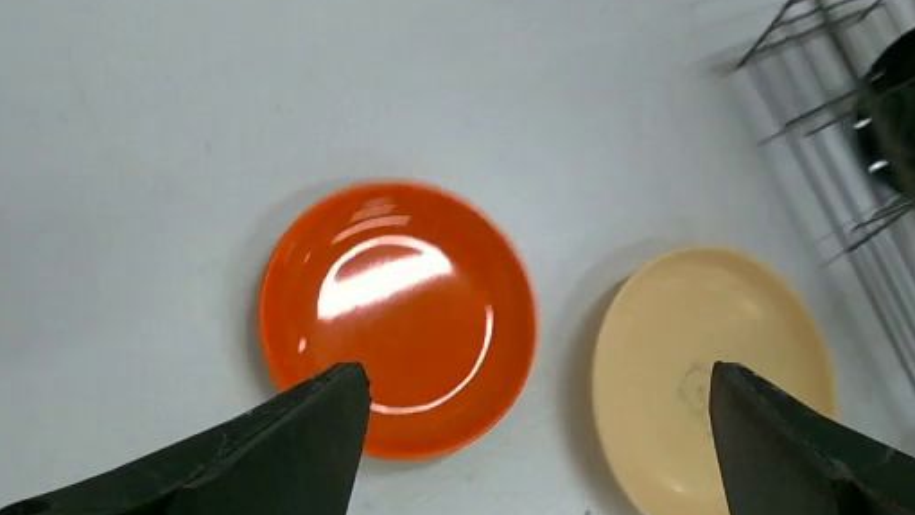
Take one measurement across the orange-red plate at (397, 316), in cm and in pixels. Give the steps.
Actual size: about 15.1 cm
Opposite edges: (288, 230), (513, 402)
Size in the image = sqrt((513 - 288)^2 + (402 - 230)^2) = 283 px
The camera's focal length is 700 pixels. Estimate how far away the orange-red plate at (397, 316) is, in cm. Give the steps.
Distance = focal length * actual size / size in the image = 700 * 15.1 / 283 = 37.3 cm
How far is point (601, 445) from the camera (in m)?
0.413
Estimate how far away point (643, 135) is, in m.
0.505
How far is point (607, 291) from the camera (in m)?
0.462
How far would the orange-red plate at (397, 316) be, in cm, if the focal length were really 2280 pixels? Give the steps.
Distance = focal length * actual size / size in the image = 2280 * 15.1 / 283 = 121.7 cm
